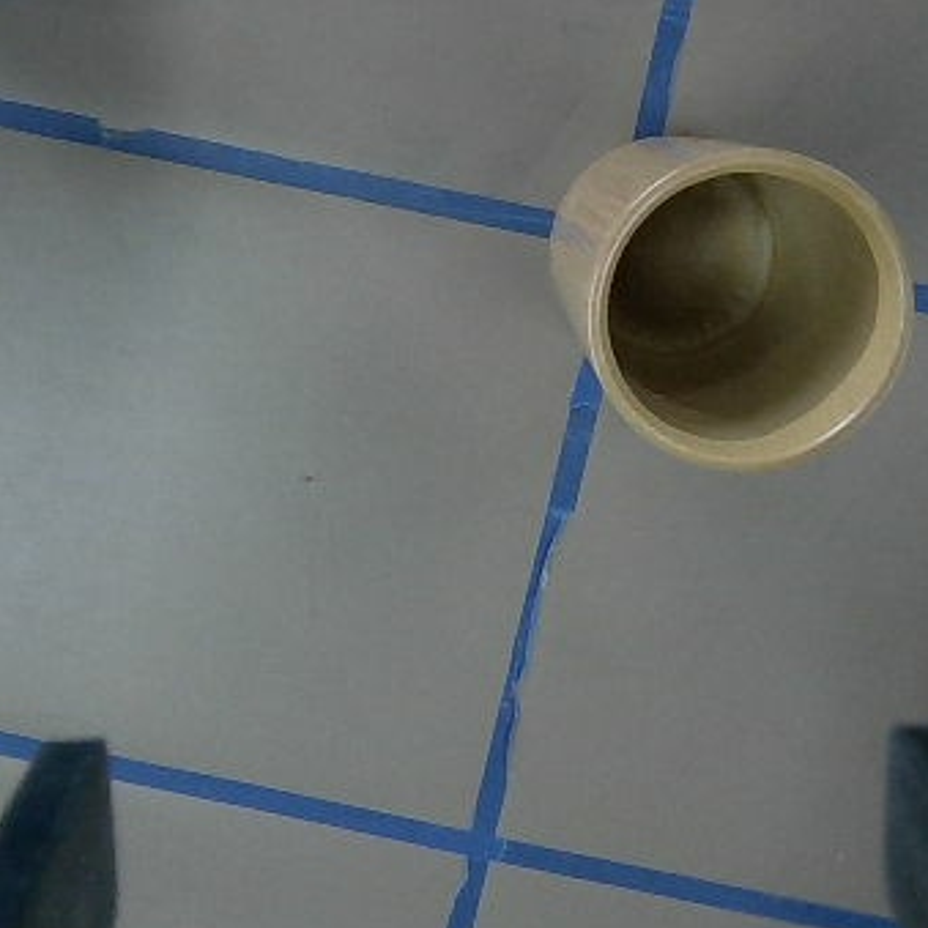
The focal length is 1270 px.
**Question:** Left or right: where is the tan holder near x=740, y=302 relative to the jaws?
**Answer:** Right

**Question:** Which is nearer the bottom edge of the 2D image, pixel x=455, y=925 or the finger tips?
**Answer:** Pixel x=455, y=925

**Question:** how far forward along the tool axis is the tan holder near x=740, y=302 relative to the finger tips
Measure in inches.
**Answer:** 10.8 in

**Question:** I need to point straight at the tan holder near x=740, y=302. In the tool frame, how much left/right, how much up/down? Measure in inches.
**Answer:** 4.1 in right; 1.1 in up

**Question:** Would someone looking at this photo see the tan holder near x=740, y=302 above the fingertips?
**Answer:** Yes

